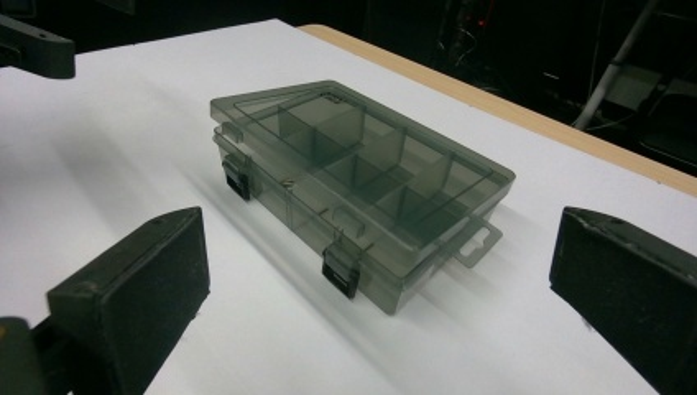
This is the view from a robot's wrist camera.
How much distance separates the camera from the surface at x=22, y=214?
About 26.0 centimetres from the camera.
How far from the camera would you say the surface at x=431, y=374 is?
I'd say 19.4 centimetres.
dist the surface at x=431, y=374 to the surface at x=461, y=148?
Straight line: 16.6 centimetres.
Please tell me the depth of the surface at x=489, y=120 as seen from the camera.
It's about 40.8 centimetres away.
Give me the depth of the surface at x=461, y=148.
It's roughly 28.1 centimetres from the lens.
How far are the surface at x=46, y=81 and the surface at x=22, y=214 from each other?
23.9 centimetres or so.
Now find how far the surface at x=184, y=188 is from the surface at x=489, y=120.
Around 32.7 centimetres.
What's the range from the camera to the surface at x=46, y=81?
It's 41.2 centimetres away.
